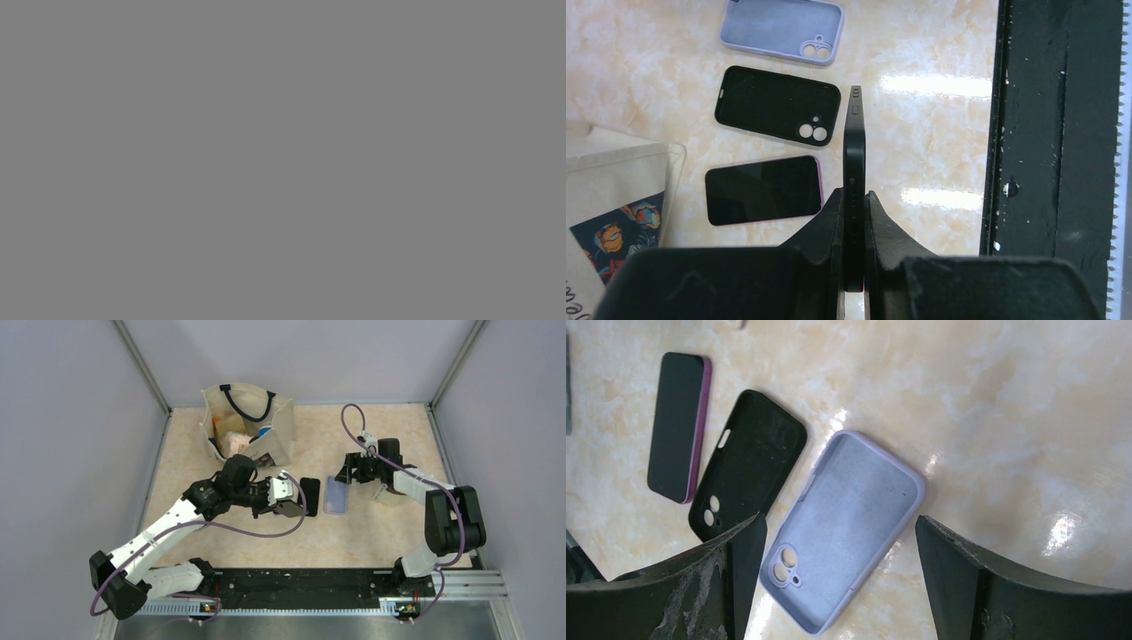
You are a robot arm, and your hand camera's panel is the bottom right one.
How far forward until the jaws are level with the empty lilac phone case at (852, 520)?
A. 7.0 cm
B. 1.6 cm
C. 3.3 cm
C.
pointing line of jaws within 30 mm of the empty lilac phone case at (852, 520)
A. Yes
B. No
B.
